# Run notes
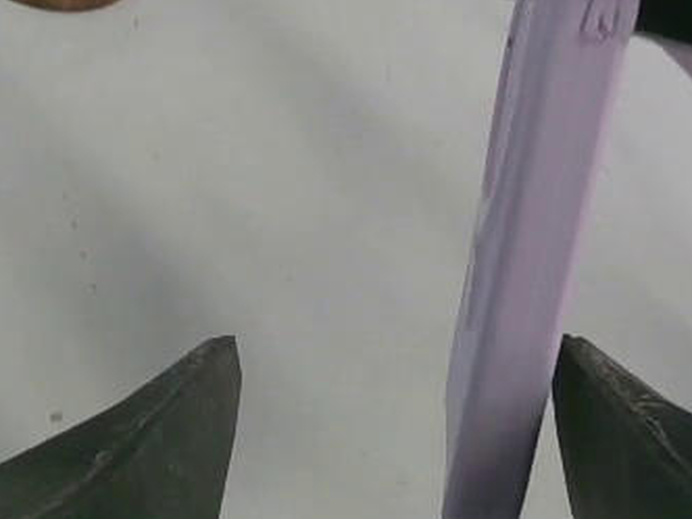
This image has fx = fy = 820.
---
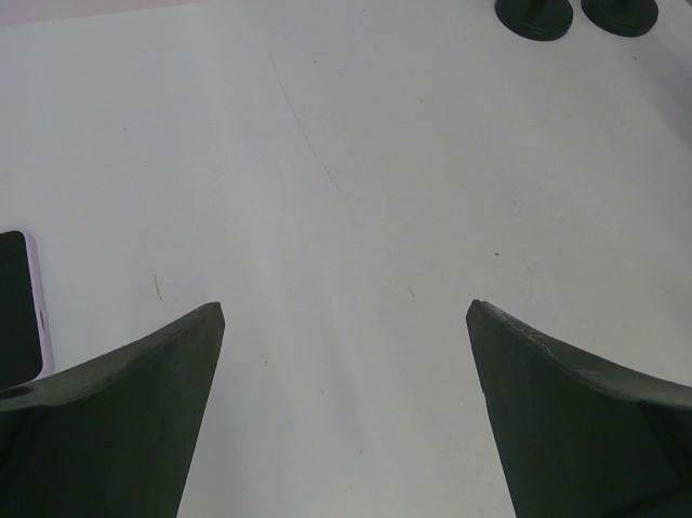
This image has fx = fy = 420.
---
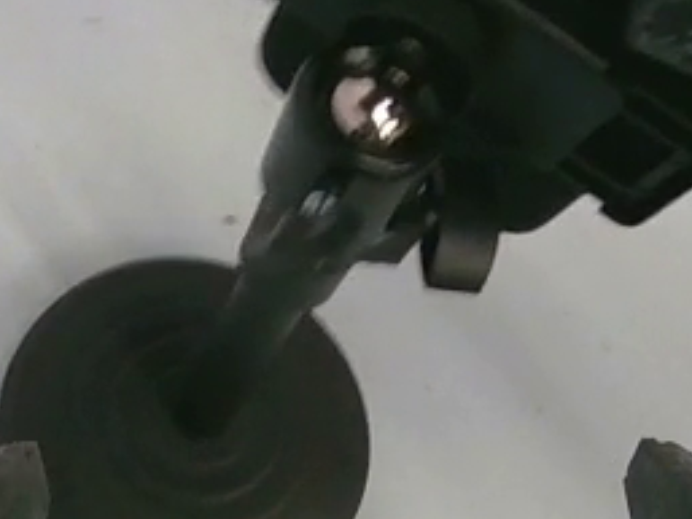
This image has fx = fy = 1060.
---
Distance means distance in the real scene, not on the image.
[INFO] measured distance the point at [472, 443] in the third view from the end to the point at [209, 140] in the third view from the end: 30.8 cm.
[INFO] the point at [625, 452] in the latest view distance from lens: 37.4 cm.
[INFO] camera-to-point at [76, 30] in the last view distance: 37.0 cm.
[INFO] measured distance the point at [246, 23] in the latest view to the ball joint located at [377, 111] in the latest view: 23.4 cm.
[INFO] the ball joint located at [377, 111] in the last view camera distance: 17.6 cm.
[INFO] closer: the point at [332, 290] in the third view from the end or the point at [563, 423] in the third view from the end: The point at [563, 423] in the third view from the end.
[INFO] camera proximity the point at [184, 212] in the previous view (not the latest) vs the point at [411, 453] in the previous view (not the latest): The point at [411, 453] in the previous view (not the latest).
